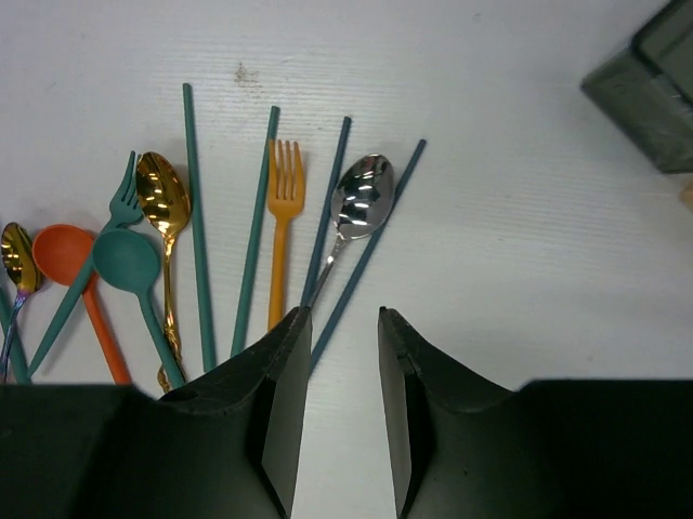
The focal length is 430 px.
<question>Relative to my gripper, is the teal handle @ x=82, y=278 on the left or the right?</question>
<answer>Left</answer>
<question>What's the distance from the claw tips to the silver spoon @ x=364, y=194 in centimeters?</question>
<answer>11.1 cm</answer>
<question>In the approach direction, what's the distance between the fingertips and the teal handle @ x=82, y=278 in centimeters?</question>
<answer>9.0 cm</answer>
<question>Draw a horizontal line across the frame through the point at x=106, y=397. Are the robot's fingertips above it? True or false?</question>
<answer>True</answer>
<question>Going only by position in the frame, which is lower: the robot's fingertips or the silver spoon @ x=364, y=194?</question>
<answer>The robot's fingertips</answer>
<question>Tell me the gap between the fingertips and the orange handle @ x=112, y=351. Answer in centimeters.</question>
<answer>21.6 cm</answer>
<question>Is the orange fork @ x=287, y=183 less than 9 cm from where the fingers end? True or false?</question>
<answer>False</answer>
